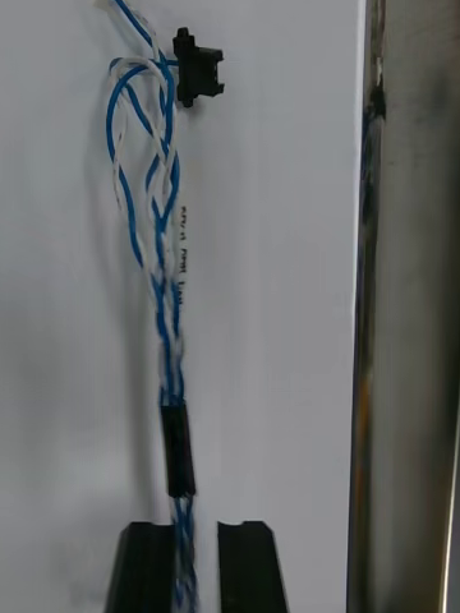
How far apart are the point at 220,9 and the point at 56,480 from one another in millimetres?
114

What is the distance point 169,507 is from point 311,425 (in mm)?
43

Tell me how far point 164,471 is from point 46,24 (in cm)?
10.6

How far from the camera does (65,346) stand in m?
0.114

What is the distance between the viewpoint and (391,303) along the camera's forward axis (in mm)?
127

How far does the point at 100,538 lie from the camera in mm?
128

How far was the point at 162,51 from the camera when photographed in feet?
0.341

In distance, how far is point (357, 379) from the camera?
0.453 ft

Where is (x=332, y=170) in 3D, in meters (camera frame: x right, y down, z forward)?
(0.025, -0.033, 0.123)

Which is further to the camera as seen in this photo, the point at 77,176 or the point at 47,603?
the point at 47,603

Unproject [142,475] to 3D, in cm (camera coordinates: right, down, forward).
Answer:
(-2.2, 4.3, 12.8)

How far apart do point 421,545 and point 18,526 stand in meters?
0.101

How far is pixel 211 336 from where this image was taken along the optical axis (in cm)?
12.4

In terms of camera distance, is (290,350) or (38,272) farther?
(290,350)

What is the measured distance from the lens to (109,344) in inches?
4.59

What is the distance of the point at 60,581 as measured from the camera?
12.8cm

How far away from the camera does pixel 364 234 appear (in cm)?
12.8

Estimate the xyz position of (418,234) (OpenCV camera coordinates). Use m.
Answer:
(0.043, -0.017, 0.118)

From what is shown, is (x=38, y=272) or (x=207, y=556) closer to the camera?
(x=38, y=272)

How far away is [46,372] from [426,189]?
95 mm

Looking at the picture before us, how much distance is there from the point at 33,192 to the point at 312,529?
0.118 meters
